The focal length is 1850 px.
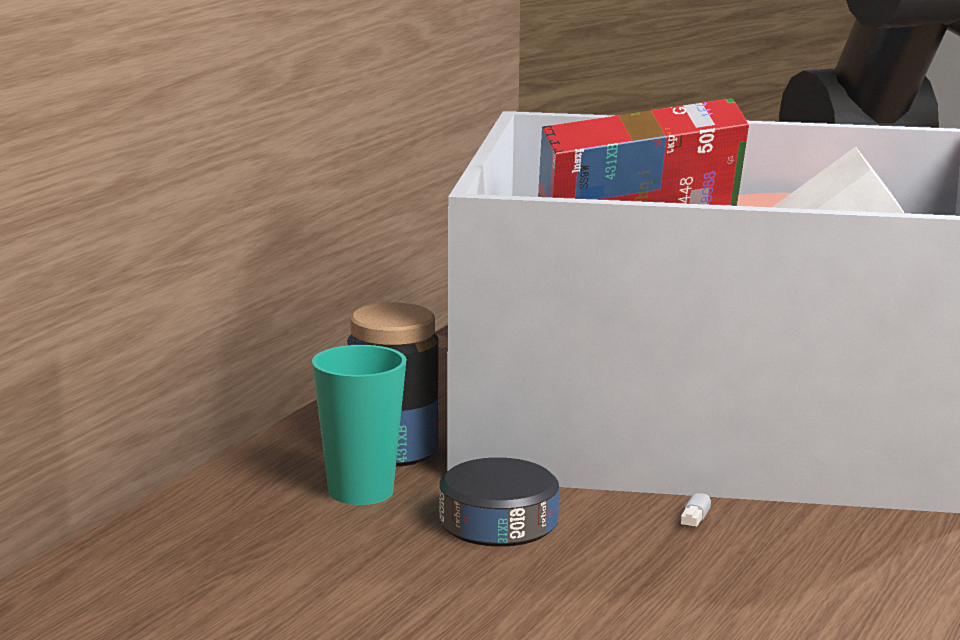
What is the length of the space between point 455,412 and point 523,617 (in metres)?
0.23

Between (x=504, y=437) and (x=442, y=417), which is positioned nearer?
(x=504, y=437)

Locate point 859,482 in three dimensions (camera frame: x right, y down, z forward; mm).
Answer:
(277, 119, 1351)

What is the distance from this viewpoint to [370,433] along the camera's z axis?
133.0 cm

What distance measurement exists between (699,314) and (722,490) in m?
0.14

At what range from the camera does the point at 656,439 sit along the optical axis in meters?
1.36

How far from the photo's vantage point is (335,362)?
4.485ft

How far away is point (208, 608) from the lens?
1196 mm

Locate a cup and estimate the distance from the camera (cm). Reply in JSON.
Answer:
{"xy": [359, 419], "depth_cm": 132.4}

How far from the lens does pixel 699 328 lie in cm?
133.2

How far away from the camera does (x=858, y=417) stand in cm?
133.6

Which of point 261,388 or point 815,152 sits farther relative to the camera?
point 261,388

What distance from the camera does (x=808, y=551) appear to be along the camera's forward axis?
128.4 centimetres

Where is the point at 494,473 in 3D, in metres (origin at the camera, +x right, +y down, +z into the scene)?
(0.010, 0.109, 1.321)

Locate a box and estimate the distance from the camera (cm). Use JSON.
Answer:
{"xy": [648, 156], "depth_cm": 141.9}

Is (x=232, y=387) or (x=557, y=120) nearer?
(x=557, y=120)

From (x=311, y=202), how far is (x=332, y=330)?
16.8 centimetres

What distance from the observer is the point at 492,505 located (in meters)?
1.27

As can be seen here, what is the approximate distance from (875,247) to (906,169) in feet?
0.96
